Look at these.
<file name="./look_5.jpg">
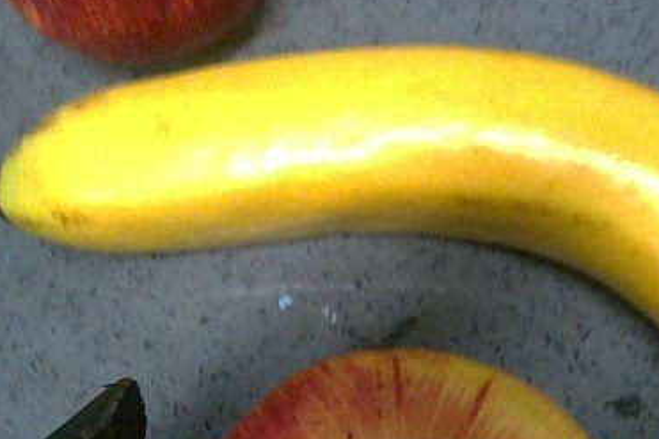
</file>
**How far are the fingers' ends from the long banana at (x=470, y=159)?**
Around 5.3 centimeters.

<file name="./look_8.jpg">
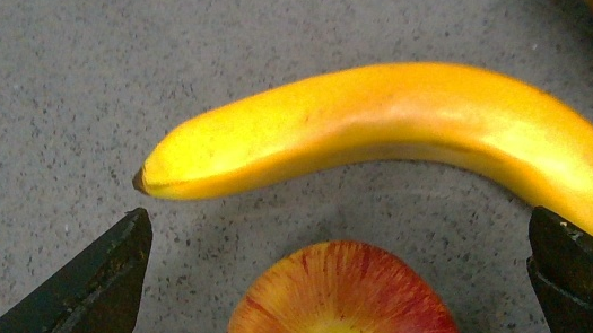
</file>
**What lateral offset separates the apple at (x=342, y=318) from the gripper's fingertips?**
Right 0.4 centimeters.

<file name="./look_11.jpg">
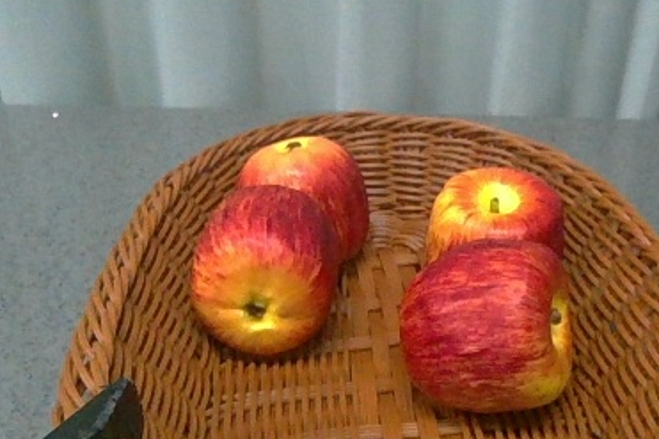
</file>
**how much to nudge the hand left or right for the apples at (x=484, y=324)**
Right 3.5 centimeters.

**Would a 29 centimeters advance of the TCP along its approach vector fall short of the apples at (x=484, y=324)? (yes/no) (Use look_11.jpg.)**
No.

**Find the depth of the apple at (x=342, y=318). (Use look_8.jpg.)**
Around 11.0 centimeters.

